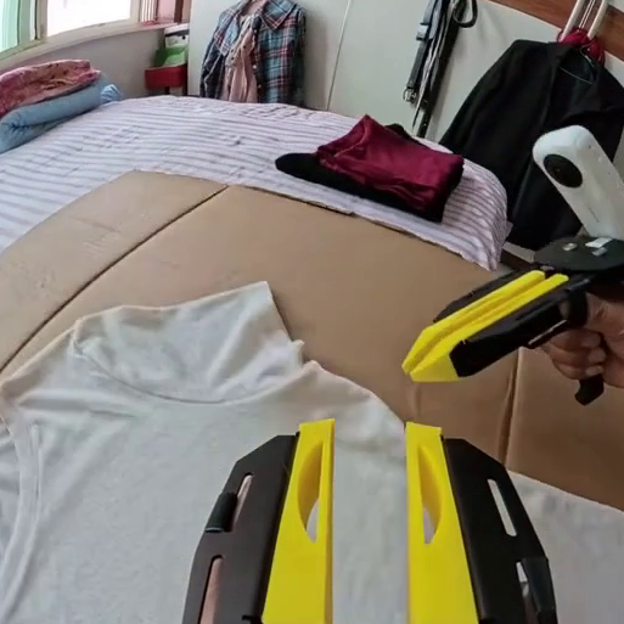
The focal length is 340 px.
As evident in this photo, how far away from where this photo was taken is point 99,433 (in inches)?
9.49

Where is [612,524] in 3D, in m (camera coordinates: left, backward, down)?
(-0.283, -0.193, 0.175)

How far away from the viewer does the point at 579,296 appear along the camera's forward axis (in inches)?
6.02

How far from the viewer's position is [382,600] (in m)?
0.160

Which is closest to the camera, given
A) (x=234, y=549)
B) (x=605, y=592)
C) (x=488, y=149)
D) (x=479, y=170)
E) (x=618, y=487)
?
(x=234, y=549)

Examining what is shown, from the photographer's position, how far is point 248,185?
597 millimetres

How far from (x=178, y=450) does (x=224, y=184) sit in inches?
19.65

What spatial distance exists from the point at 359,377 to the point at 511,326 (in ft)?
0.549

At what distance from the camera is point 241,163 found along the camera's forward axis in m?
0.732

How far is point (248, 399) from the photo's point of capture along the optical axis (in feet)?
0.888

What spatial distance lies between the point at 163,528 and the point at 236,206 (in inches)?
18.26

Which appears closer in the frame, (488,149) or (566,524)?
(566,524)

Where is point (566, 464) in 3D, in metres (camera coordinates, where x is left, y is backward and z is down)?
(-0.245, -0.246, 0.129)

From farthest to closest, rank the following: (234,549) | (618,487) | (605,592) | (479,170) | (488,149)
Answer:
(488,149) → (479,170) → (618,487) → (605,592) → (234,549)

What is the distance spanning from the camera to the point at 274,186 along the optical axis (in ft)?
2.022

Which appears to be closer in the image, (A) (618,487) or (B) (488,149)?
(A) (618,487)

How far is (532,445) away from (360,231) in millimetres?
362

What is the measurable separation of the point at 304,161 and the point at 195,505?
25.16 inches

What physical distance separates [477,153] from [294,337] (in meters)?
1.539

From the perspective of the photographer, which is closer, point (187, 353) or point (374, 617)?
point (374, 617)

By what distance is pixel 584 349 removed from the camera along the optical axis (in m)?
0.180

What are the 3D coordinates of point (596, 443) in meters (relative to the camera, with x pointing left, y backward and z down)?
(-0.304, -0.265, 0.118)

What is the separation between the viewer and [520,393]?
0.999 ft
